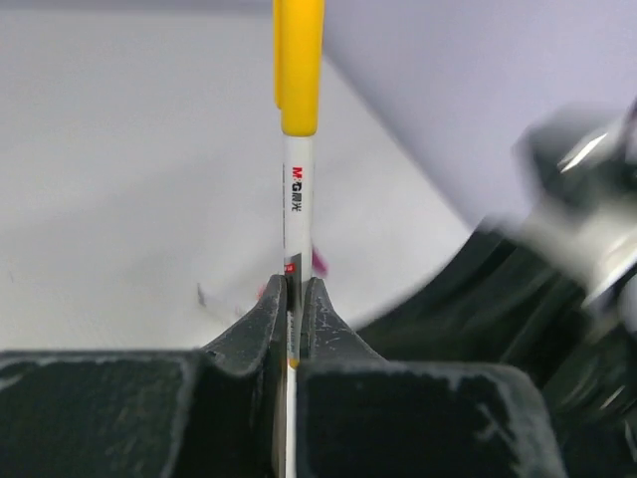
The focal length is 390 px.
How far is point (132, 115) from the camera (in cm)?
46.6
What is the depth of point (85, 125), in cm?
42.8
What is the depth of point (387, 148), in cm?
68.1
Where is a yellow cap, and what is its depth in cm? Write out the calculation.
Pixel: (297, 17)
Edges: (275, 68), (319, 68)
Apparent span = 319 − 275 = 44 px
Actual span ≈ 1.2 cm
Depth = focal length × actual span / apparent span = 390 × 1.2 / 44 = 10.6 cm
